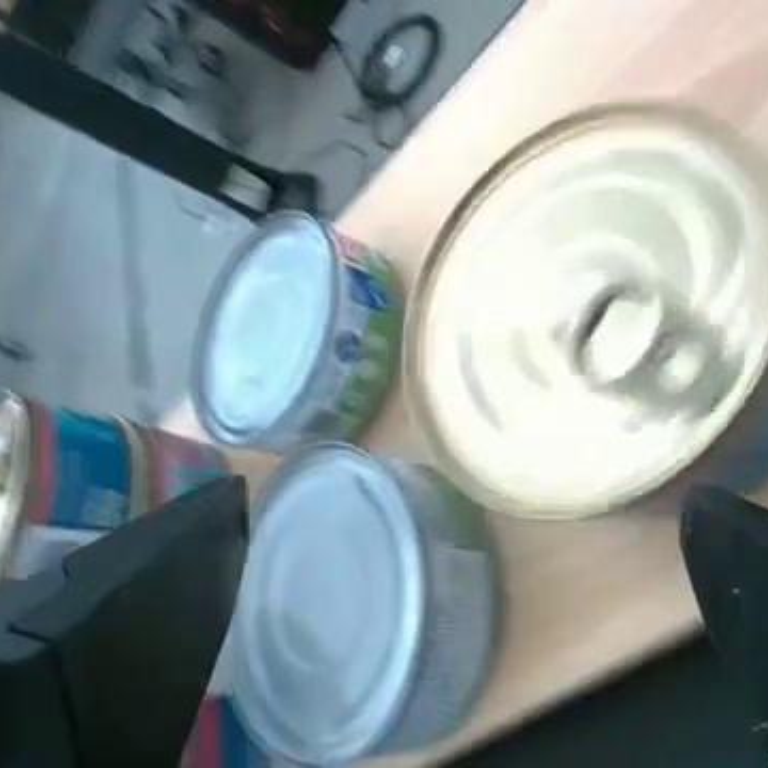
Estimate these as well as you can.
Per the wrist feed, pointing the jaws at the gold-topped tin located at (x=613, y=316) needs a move up.
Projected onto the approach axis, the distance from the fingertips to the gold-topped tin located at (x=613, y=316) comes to four centimetres.
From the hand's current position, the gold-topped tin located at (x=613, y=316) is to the right.
